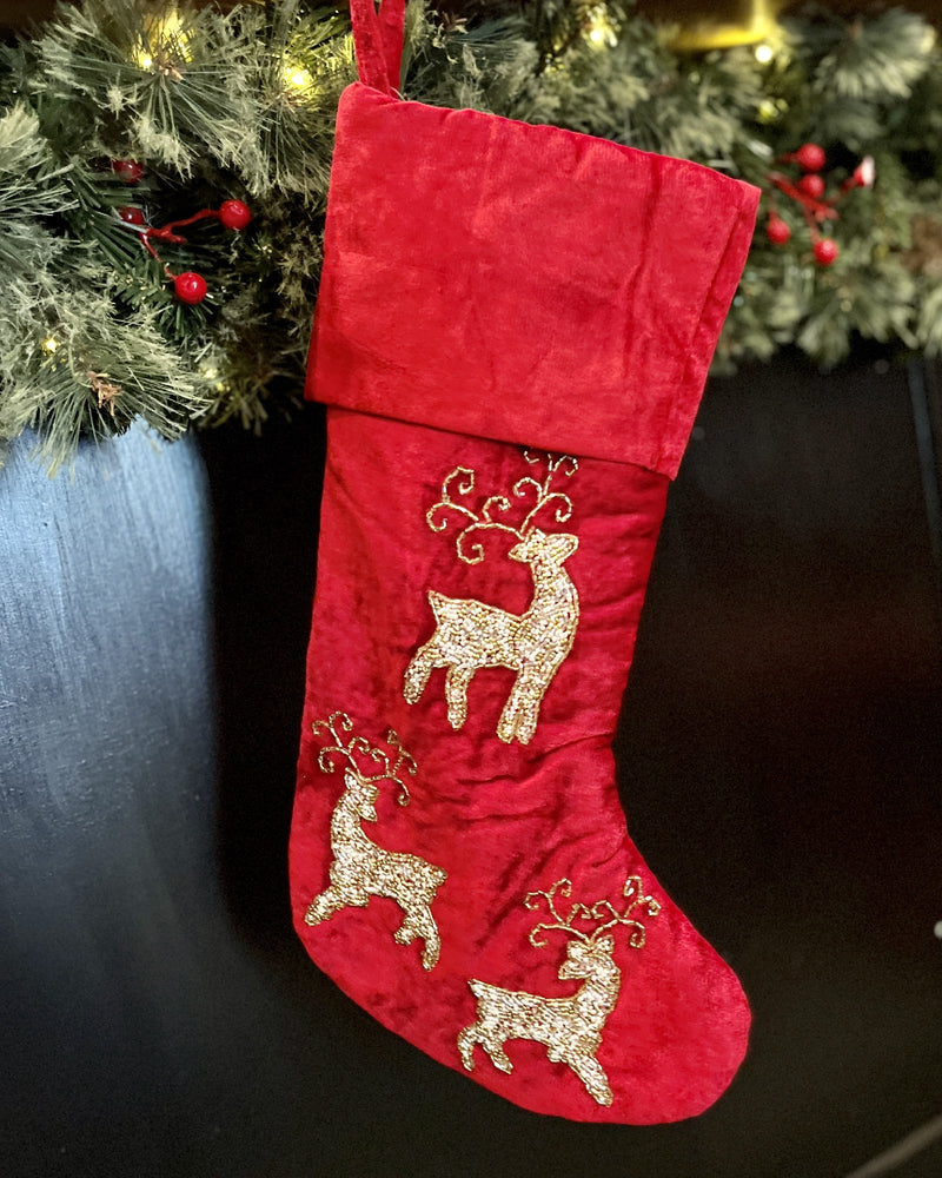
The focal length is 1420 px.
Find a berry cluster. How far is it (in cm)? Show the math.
Location: (170, 235)
Edge pixels: (112, 169), (207, 288)
Size in the image = sqrt((207 - 112)^2 + (288 - 169)^2) = 152 px
True size: about 7.2 cm
Depth = focal length * true size / size in the image = 1420 * 7.2 / 152 = 67.3 cm
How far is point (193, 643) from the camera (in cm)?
78.0
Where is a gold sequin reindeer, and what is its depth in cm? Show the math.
Location: (491, 623)
Edge pixels: (501, 739), (529, 454)
Size in the image = sqrt((529 - 501)^2 + (739 - 454)^2) = 286 px
True size: about 13.8 cm
Depth = focal length * true size / size in the image = 1420 * 13.8 / 286 = 68.5 cm
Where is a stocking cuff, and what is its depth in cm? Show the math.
Location: (522, 280)
Edge pixels: (327, 235), (720, 326)
Size in the image = sqrt((720 - 327)^2 + (326 - 235)^2) = 403 px
True size: about 18.4 cm
Depth = focal length * true size / size in the image = 1420 * 18.4 / 403 = 64.8 cm
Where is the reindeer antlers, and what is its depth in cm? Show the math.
Location: (501, 503)
Edge pixels: (431, 528), (578, 467)
Size in the image = sqrt((578 - 431)^2 + (528 - 467)^2) = 159 px
True size: about 7.6 cm
Depth = focal length * true size / size in the image = 1420 * 7.6 / 159 = 67.9 cm
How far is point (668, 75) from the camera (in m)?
0.785
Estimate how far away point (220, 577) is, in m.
0.785
